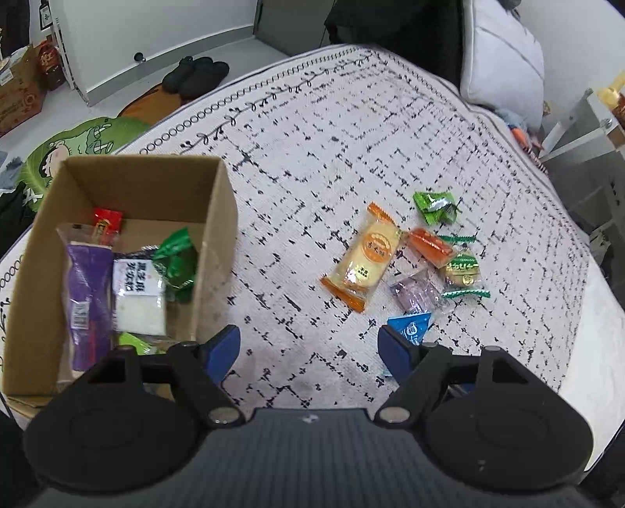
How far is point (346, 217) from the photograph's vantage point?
29.8 centimetres

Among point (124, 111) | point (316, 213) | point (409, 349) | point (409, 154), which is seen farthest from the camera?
point (124, 111)

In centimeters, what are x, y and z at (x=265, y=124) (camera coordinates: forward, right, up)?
(32.0, -5.3, 16.2)

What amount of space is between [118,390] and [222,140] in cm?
30.3

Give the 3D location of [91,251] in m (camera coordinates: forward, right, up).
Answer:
(0.186, -0.175, 0.007)

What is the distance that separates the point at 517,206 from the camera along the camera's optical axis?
366mm

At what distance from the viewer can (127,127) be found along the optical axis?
2.636 feet

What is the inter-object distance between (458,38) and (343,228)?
1.505 ft

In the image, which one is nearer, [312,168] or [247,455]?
[247,455]

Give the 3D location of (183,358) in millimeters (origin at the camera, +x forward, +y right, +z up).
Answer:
(85, -41, -32)

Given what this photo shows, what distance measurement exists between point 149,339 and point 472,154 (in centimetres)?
49.3

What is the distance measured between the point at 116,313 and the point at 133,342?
3.0cm

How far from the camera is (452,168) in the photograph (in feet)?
1.19

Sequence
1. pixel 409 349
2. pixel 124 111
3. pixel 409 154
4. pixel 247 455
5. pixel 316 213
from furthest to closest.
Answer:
pixel 124 111 > pixel 409 154 > pixel 316 213 > pixel 409 349 > pixel 247 455

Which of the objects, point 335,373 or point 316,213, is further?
point 316,213

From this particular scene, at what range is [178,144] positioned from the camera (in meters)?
0.29

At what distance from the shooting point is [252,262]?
0.26 m

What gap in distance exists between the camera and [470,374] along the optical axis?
0.263 feet

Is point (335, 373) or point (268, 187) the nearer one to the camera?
point (335, 373)

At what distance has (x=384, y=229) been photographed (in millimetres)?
274

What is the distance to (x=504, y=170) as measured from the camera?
0.40 m

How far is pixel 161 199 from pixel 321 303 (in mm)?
168
